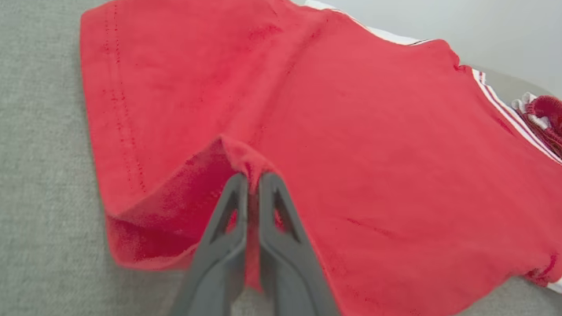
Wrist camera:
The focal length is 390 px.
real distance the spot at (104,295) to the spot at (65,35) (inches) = 6
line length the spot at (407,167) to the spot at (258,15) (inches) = 6
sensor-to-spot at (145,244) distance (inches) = 6
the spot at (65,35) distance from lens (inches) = 8
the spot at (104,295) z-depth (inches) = 5
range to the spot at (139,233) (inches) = 6
